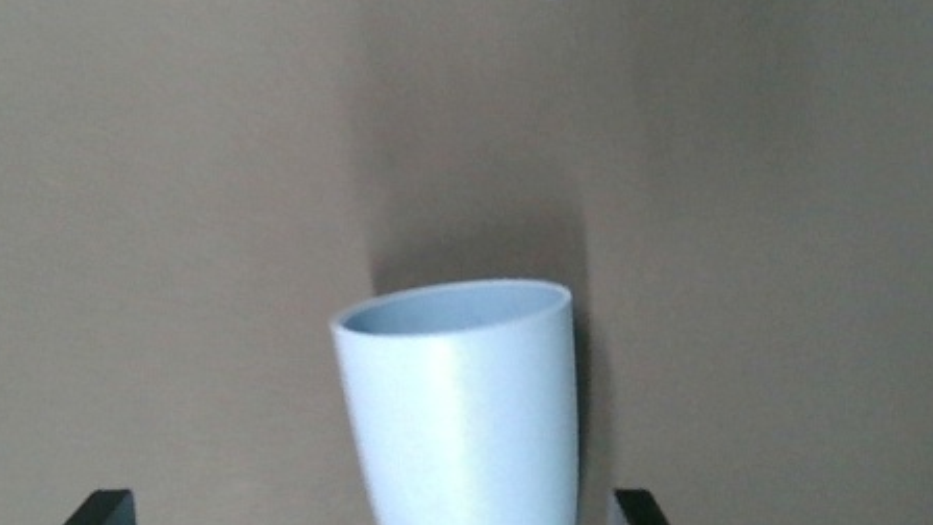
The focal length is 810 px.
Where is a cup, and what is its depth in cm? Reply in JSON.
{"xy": [459, 378], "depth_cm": 24.4}
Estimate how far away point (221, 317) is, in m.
0.32
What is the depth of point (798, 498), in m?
0.31
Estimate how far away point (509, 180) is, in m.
0.31
